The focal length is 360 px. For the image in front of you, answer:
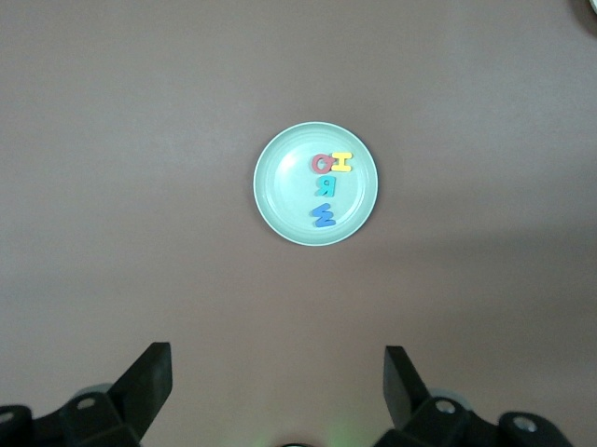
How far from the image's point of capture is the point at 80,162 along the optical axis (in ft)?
2.006

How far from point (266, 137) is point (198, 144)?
11.4 cm

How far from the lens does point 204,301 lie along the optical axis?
2.130ft

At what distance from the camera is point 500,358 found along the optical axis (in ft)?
2.137

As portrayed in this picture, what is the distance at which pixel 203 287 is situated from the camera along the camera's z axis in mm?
645

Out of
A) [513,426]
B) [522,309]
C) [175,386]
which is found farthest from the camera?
[175,386]

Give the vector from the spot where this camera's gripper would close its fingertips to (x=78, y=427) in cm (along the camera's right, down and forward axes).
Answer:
(-4.8, -1.0, -7.0)

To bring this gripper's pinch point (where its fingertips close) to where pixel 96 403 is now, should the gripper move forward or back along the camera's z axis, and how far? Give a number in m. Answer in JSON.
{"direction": "back", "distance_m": 0.060}

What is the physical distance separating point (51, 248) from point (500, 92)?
31.73 inches

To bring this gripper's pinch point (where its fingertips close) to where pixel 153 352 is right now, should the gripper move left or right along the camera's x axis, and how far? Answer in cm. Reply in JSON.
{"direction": "left", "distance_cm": 4.6}

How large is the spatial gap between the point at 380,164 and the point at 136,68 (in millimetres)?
426

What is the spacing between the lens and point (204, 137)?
23.52 inches

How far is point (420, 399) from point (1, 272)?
0.794 metres

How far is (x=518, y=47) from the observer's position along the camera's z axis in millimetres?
556

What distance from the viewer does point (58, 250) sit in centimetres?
64.1

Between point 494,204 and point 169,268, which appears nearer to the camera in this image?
point 494,204

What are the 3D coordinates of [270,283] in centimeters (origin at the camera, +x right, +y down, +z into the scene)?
(-5.4, 9.9, 63.9)

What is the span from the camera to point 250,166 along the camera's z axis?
23.76 inches

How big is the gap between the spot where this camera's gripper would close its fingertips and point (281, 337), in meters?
0.512

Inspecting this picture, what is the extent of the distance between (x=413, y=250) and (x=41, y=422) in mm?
582

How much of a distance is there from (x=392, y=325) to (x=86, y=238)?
1.855 feet

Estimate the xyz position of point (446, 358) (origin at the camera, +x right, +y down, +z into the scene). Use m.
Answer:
(0.264, 0.240, 0.654)

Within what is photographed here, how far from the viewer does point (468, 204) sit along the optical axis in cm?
60.3

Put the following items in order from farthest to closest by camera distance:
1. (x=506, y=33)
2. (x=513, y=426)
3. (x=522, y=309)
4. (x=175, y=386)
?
1. (x=175, y=386)
2. (x=522, y=309)
3. (x=506, y=33)
4. (x=513, y=426)

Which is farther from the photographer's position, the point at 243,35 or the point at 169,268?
the point at 169,268

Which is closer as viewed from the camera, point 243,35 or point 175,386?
point 243,35

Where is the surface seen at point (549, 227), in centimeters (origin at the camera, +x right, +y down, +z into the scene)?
(42.1, 0.0, 60.7)
